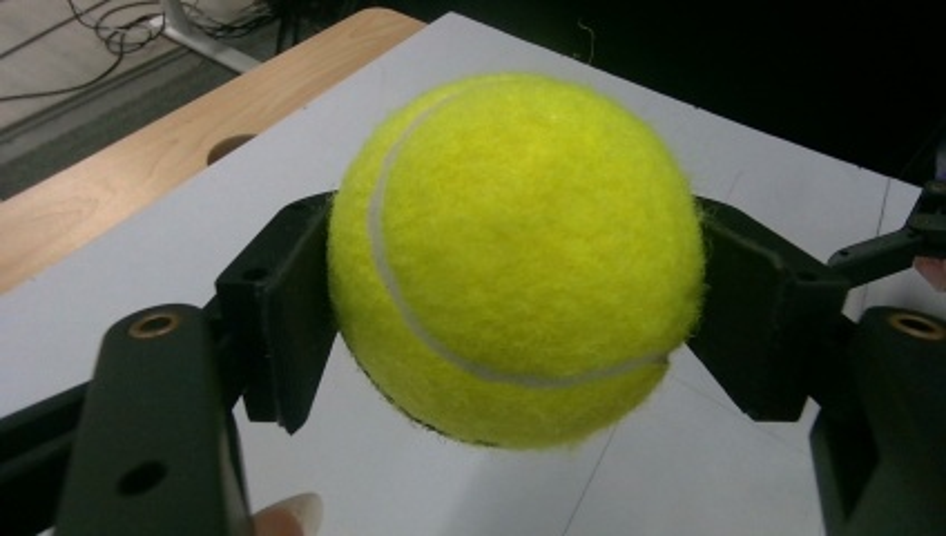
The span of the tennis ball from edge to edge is 2.7 inches.
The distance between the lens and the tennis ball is 3.0 inches.
